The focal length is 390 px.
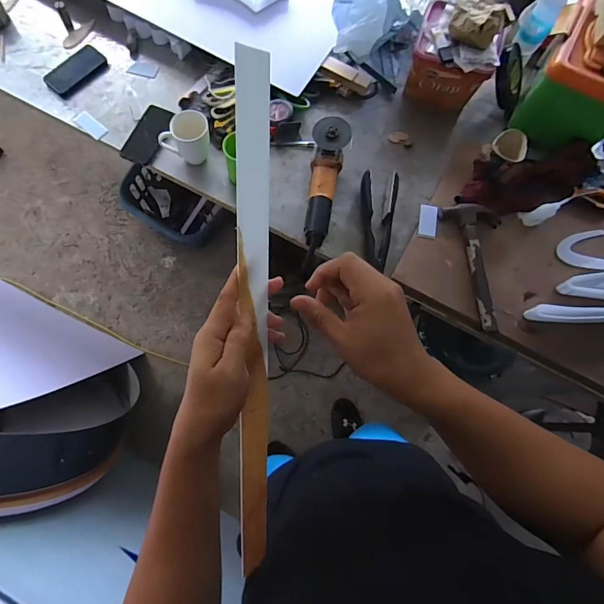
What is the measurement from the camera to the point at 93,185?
1.67 metres

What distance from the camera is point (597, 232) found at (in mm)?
953

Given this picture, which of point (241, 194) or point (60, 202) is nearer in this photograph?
point (241, 194)

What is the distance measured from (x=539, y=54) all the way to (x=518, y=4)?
0.483 ft

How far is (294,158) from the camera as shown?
0.96m

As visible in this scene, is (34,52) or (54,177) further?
(54,177)

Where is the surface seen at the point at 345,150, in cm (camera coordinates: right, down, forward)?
(9.8, -37.1, 97.8)

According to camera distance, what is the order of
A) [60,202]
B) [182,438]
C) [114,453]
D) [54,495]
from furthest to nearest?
[60,202] → [114,453] → [54,495] → [182,438]

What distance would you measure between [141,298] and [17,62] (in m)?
0.86

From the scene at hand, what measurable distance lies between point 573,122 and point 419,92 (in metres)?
0.34

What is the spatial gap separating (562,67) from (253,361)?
925mm

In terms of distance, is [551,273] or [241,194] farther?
[551,273]

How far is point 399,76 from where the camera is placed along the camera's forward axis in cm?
105.4

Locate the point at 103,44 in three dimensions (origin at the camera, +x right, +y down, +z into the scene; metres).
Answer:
(-0.541, -0.693, 0.994)

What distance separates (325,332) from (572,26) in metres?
0.95

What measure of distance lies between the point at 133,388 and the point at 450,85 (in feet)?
4.20

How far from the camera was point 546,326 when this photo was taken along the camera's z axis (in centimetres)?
86.2

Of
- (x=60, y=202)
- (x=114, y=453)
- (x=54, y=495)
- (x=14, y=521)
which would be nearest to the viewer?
(x=14, y=521)

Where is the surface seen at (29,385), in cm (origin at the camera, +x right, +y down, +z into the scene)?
(-74.1, 22.5, 95.4)

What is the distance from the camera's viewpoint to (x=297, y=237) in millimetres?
897

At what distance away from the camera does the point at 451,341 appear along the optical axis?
1273 mm

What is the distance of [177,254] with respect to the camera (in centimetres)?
159.8

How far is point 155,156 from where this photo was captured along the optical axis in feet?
3.00
